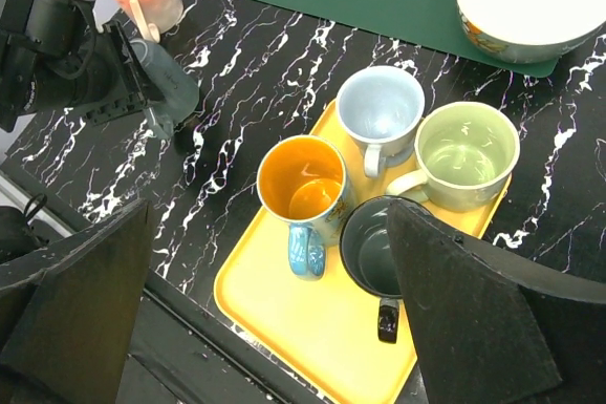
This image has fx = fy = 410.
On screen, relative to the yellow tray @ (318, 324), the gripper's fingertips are higher.
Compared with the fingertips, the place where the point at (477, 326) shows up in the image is lower.
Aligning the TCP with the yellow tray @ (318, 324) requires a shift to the right.
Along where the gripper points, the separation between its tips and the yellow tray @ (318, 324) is 6.0 centimeters.
